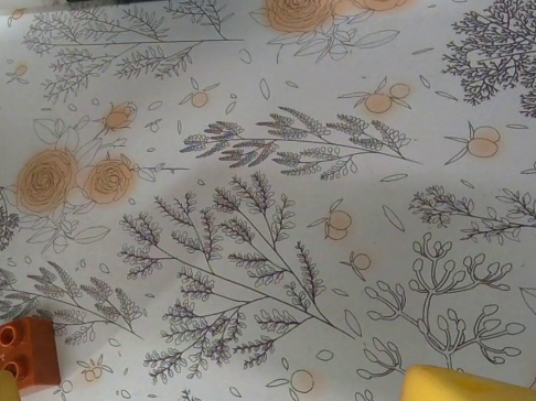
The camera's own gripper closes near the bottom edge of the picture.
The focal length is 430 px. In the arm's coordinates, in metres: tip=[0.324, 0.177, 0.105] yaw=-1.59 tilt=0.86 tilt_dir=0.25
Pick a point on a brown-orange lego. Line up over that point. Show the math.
Brown-orange lego: pixel (17, 350)
Where the gripper would land: (276, 392)
Offset right in the picture: about -0.112 m
Offset up in the picture: about 0.020 m
Picture right, in the arm's axes = (cos(yaw), sin(yaw)) = (cos(-1.59), sin(-1.59)) = (-0.019, -1.000)
Picture up, in the arm's axes = (-sin(yaw), cos(yaw)) = (1.000, -0.019)
Move = offset right * picture right + offset up * picture up = -0.112 * (-0.019, -1.000) + 0.020 * (1.000, -0.019) = (0.022, 0.112) m
New position = tip + move = (0.324, 0.177) + (0.022, 0.112) = (0.346, 0.289) m
Length of the move = sqrt(0.022^2 + 0.112^2) = 0.114 m
Lined up before moving (within 0.02 m)? 0.114 >= 0.02, so no
